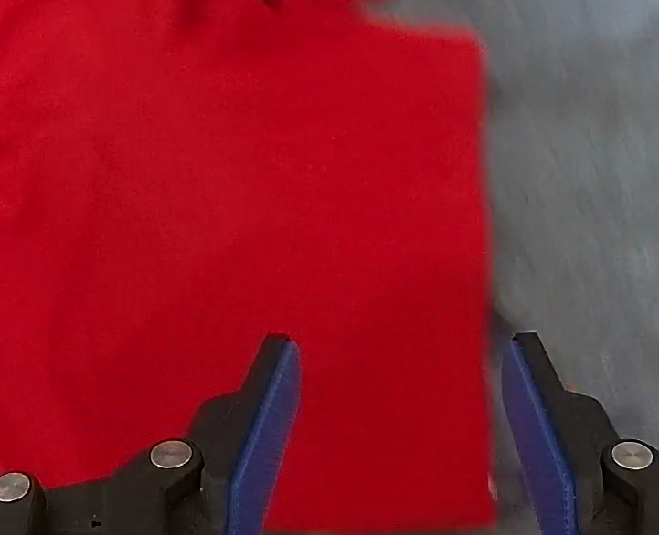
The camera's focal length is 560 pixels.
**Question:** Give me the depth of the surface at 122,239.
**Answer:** 8.5 inches

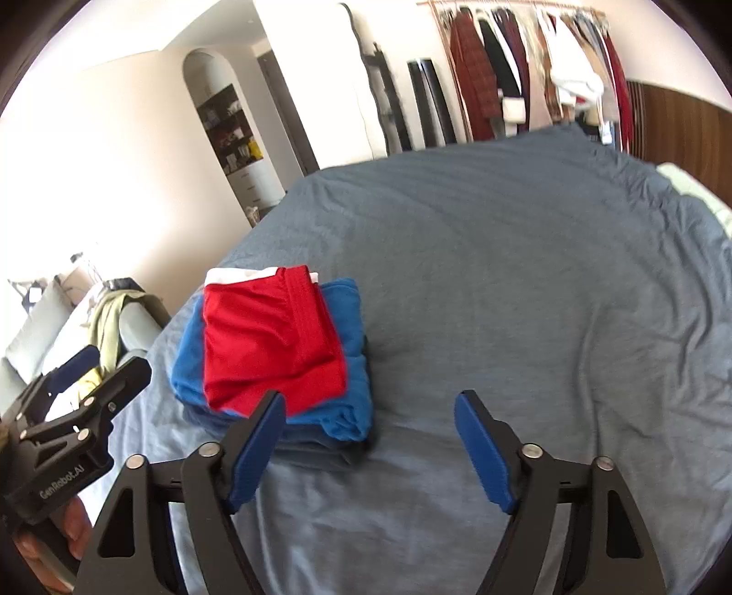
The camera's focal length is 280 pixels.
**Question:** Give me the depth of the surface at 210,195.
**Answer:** 79.6 inches

